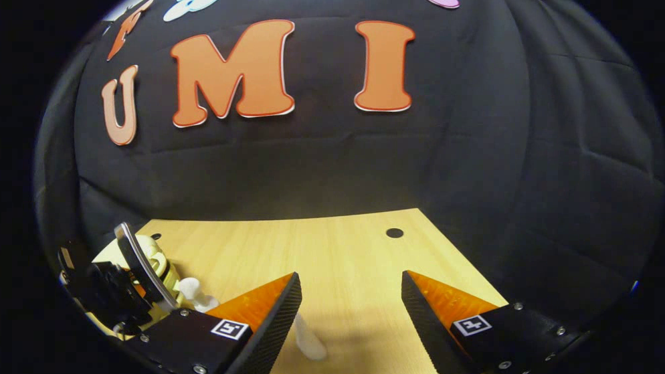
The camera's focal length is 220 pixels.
Of the surface at (273, 75) and the surface at (191, 156), the one nearer the lens is the surface at (273, 75).
The z-distance from the camera to the surface at (187, 288) is 0.203 m.
The distance from the camera to the surface at (290, 139) is 0.549 m.
The z-distance from the camera to the surface at (431, 162) is 0.637 m.
The estimated depth of the surface at (338, 233) from the camera is 0.619 m.
Relative to the camera, the surface at (420, 75) sits at a depth of 0.485 m.
